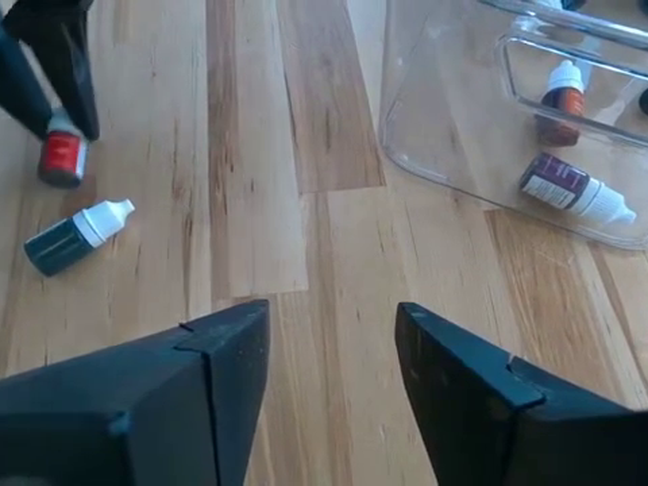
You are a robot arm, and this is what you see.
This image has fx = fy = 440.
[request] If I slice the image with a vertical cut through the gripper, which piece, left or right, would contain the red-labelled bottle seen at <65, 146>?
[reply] left
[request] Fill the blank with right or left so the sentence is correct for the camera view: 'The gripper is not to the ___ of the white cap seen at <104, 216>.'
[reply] left
